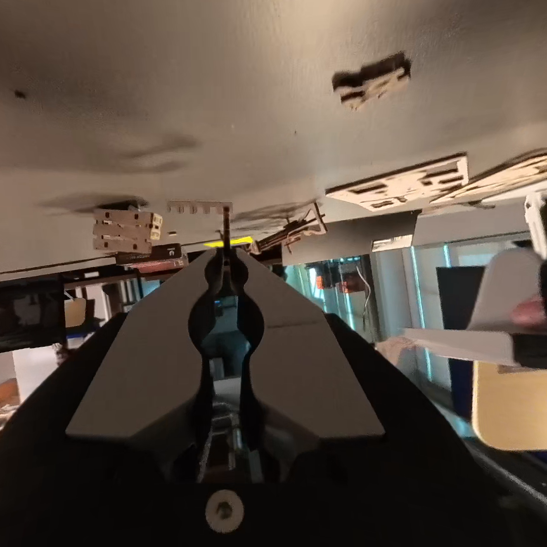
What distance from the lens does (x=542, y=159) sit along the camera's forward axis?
279 mm

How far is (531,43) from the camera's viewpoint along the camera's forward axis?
10.8cm

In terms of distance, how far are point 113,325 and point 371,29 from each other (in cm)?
9.8

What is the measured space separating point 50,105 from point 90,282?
7.792ft

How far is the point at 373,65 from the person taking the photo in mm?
100

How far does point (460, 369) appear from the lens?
224.0cm

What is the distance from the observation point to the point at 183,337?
0.085 metres

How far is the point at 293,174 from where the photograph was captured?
203mm

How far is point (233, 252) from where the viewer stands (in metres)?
0.131

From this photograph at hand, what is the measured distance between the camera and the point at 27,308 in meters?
1.765

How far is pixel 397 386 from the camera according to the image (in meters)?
0.078

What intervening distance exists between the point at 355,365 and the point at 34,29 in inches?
3.85

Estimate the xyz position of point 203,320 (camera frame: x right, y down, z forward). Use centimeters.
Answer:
(-2.2, 1.5, 9.9)

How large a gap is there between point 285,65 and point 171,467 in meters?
0.105

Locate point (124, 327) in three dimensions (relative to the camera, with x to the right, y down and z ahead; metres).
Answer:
(-0.042, 0.015, 0.086)

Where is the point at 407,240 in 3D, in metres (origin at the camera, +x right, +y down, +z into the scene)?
(0.249, -0.060, 0.686)

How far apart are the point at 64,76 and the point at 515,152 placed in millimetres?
281

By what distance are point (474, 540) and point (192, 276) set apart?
9.0 centimetres
